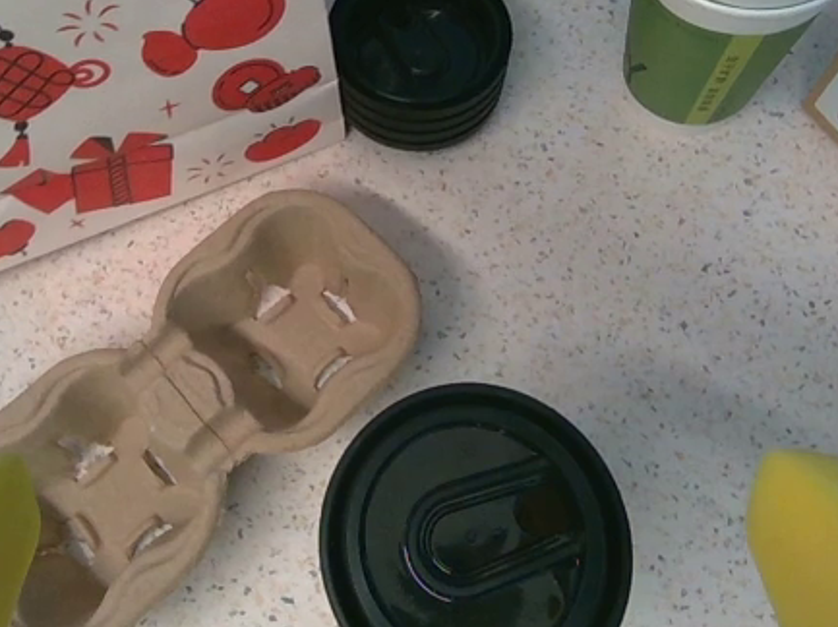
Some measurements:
(1) how far is the bag at <41, 26> in front of gripper along the direction its pointing
Solution: 0.195 m
(2) can u tell if the bag at <41, 26> is left or right of gripper
Solution: Left
(3) I need the distance between the fingertips and the black lid at <477, 548>.
Solution: 0.130 m
(4) image from the wrist: is it up or down to get on the bag at <41, 26>
Solution: Up
